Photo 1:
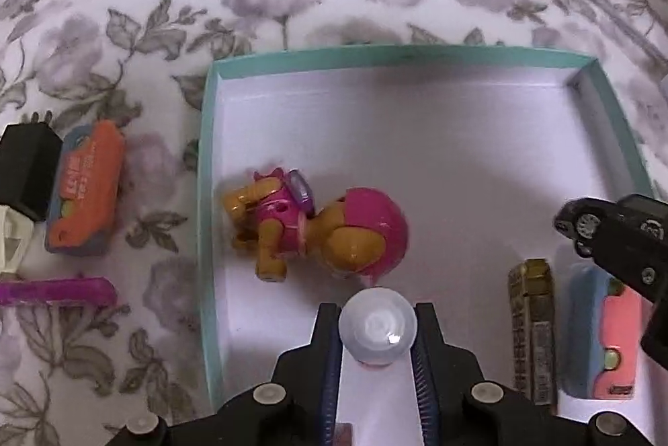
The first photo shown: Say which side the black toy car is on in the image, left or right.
Right.
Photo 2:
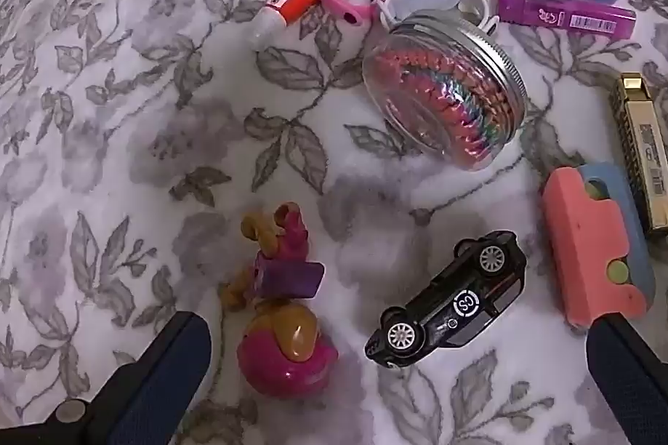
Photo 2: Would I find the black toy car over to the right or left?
Right.
